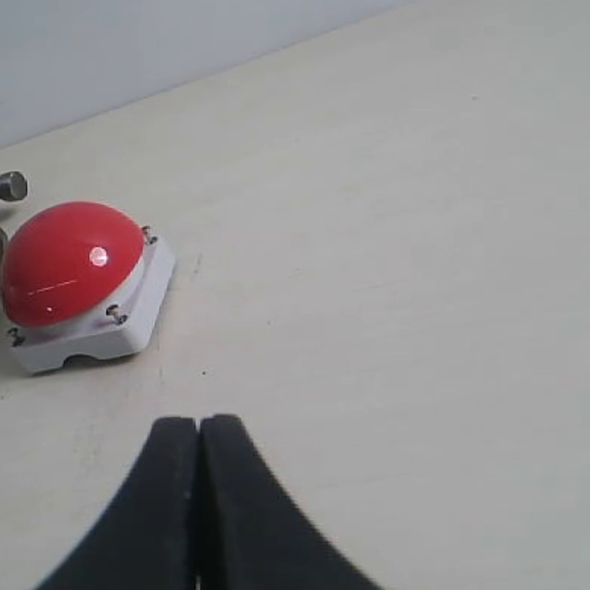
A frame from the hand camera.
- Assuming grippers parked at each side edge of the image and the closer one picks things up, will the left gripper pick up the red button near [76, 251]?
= yes
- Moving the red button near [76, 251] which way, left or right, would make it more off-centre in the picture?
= left
